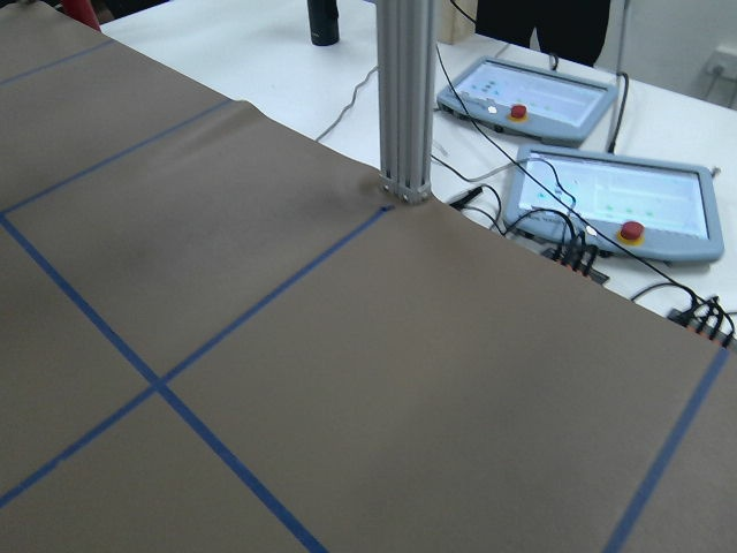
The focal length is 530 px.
distance from pixel [359, 403] to pixel [608, 303] (millimeters) = 291
distance from pixel [375, 525] to pixel [223, 269] (millimeters) = 343
distance from pixel [629, 440] to pixel [390, 74] (millimeters) = 442
camera-to-pixel [608, 303] distance (millimeters) = 574
